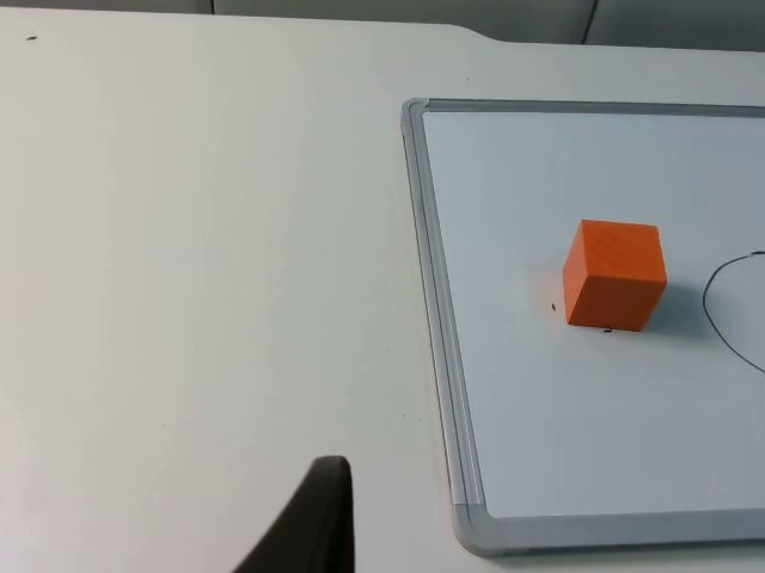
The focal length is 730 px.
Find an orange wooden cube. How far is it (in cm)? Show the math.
Location: (614, 275)
Opposite edges: (610, 327), (619, 222)
Size in the image = √((619 - 610)² + (327 - 222)²) = 105 px
Physical size ≈ 6.7 cm
Depth = focal length · physical size / size in the image = 730 · 6.7 / 105 = 46.6 cm
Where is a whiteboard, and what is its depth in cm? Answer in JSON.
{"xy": [595, 423], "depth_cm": 43.7}
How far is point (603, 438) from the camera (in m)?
0.43
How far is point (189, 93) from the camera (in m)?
0.62
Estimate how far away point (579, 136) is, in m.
0.62
